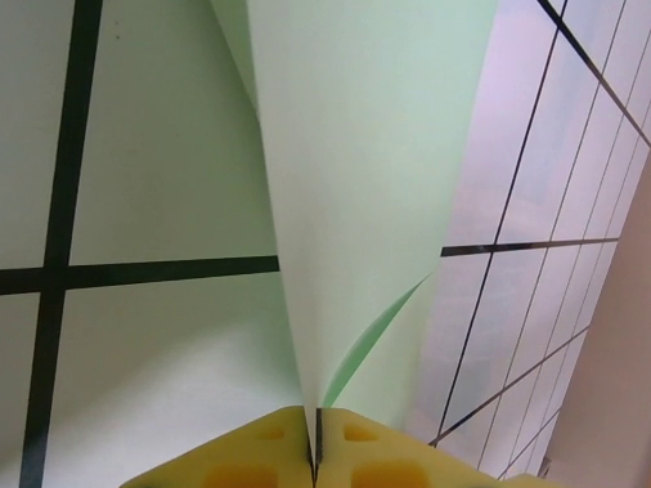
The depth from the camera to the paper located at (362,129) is 12cm.
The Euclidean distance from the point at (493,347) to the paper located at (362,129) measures 20cm.
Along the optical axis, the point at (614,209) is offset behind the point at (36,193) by 40cm.
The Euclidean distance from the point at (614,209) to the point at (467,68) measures 38cm.
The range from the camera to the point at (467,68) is 16cm.
